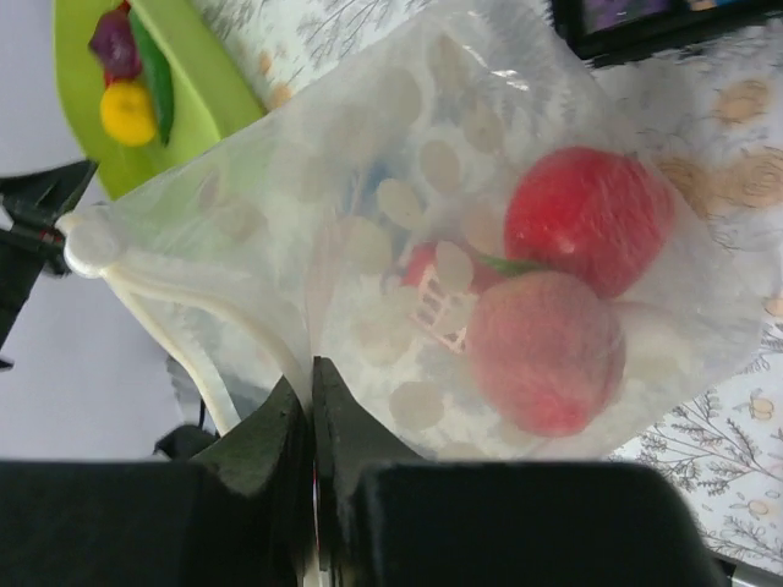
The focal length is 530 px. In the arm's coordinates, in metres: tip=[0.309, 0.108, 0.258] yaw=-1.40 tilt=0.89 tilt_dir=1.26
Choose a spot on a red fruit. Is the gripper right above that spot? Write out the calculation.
Red fruit: at (590, 217)
Going straight down, the gripper lands at: (579, 218)
Error right in the image ≈ 0.002 m
Error up in the image ≈ 0.001 m
Image right, in the arm's axes = (cos(yaw), sin(yaw)) = (cos(-1.40), sin(-1.40)) = (0.170, -0.985)
Image up, in the arm's axes = (-sin(yaw), cos(yaw)) = (0.985, 0.170)
Move = error right × image right + error up × image up = 0.002 × (0.170, -0.985) + 0.001 × (0.985, 0.170) = (0.001, -0.002) m
New position = tip + move = (0.309, 0.108) + (0.001, -0.002) = (0.310, 0.106) m
Length of the move = √(0.001² + (-0.002)²) = 0.002 m
Lined up (within 0.02 m)? 0.002 < 0.02, so yes
